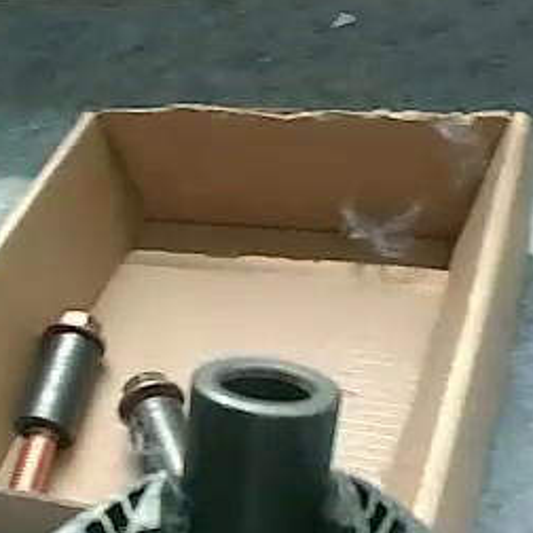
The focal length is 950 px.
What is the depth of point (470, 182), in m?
0.299
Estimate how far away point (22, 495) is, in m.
0.222
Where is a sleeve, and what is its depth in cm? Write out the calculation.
Pixel: (261, 445)
Opposite edges: (189, 508), (322, 519)
Apparent span = √((322 − 189)² + (519 − 508)²) = 133 px
Real span ≈ 1.5 cm
Distance from the camera = focal length × real span / apparent span = 950 × 1.5 / 133 = 10.7 cm
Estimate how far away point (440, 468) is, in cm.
19.8
